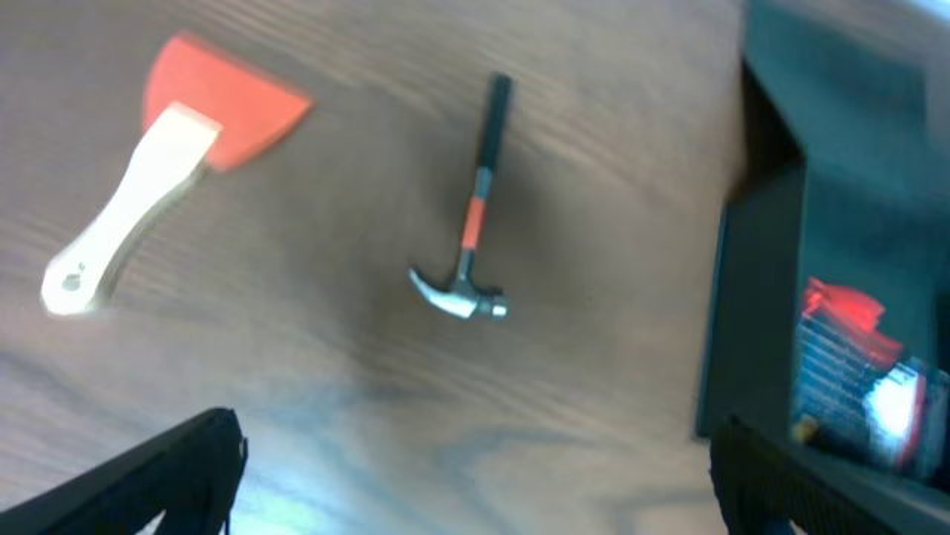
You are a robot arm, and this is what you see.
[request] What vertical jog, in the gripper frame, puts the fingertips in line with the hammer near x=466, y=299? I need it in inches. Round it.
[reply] 3 in down
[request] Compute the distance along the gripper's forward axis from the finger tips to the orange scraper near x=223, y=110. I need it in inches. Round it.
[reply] approx. 10 in
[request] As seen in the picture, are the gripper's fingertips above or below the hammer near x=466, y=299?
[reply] below
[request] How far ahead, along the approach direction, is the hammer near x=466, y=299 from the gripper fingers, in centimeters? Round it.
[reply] approx. 19 cm
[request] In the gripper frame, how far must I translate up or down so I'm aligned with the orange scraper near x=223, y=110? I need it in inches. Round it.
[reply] 1 in up
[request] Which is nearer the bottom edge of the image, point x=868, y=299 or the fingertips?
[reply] the fingertips
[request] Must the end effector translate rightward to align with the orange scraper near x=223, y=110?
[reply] no
